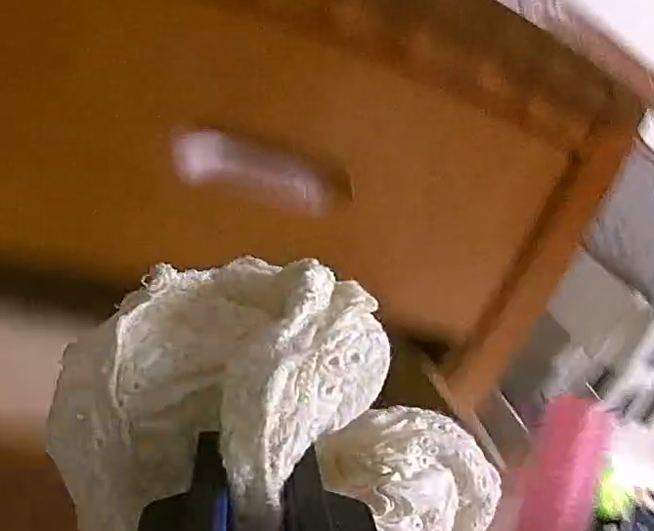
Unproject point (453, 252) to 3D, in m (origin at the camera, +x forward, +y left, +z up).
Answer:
(0.382, -0.082, 0.009)

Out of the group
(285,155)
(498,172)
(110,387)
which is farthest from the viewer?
(498,172)

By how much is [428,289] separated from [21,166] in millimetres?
259

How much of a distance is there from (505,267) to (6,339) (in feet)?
1.127

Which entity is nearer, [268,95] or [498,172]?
[268,95]

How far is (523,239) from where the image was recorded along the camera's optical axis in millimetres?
399

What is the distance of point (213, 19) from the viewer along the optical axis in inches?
10.03

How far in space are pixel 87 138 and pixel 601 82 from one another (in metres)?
0.302

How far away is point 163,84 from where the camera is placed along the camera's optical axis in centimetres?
26.4

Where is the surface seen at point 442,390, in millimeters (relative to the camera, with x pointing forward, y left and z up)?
(417, -84, -88)

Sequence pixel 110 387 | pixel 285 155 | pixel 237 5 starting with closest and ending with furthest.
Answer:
1. pixel 110 387
2. pixel 237 5
3. pixel 285 155

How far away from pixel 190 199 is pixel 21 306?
18.2cm

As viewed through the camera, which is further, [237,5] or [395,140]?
[395,140]

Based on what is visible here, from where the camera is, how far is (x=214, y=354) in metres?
0.122

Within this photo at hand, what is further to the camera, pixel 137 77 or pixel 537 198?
pixel 537 198

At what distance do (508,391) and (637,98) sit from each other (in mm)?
731

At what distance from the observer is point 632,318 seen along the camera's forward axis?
786 millimetres

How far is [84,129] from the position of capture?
0.260m

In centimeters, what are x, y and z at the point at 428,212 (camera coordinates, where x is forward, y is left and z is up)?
(35.9, -6.2, 3.2)

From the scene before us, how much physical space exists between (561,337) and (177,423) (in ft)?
2.991

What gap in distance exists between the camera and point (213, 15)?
0.254m

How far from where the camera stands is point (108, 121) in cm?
26.3

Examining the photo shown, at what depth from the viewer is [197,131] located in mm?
283
